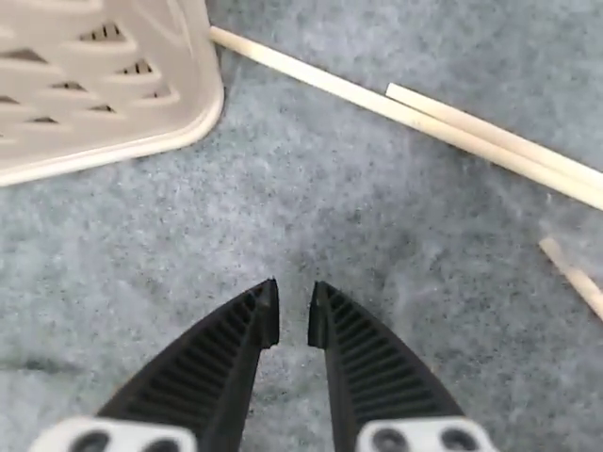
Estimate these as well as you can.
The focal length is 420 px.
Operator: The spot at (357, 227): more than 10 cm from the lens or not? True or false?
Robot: true
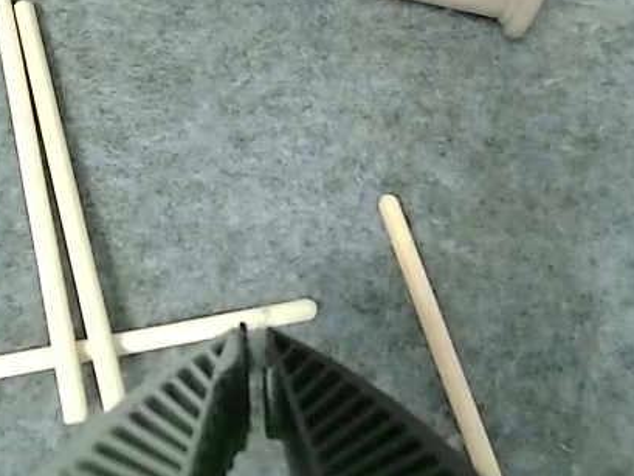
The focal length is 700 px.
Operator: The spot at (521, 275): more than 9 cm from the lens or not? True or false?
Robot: true
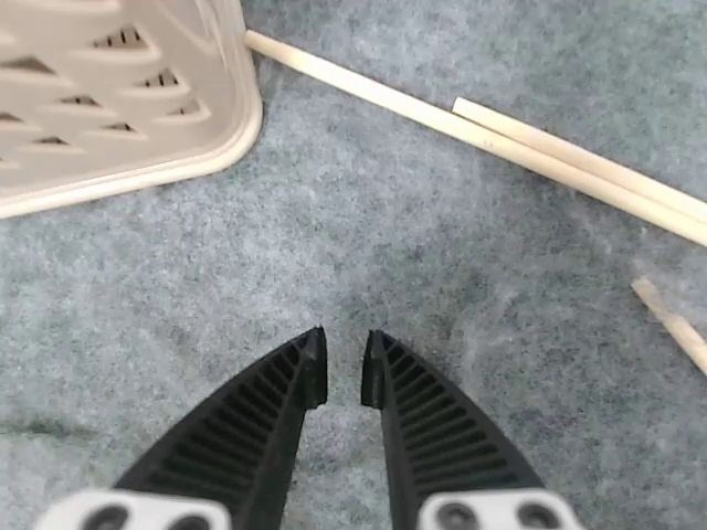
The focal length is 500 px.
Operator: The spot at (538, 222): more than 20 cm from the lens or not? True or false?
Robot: false
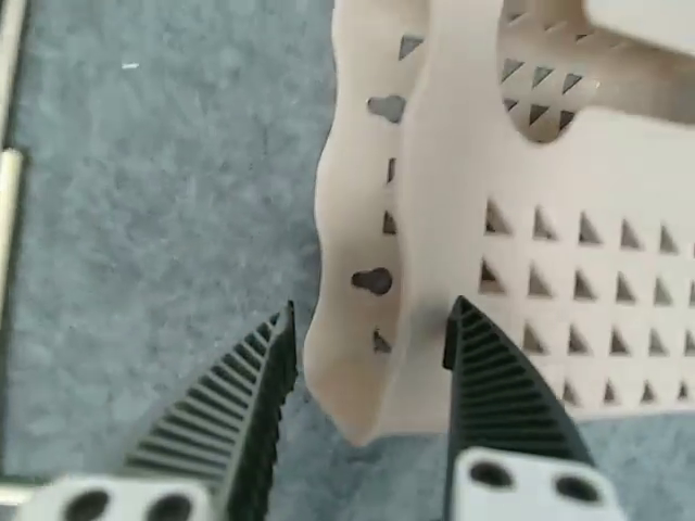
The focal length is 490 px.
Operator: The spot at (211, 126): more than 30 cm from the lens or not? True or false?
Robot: false
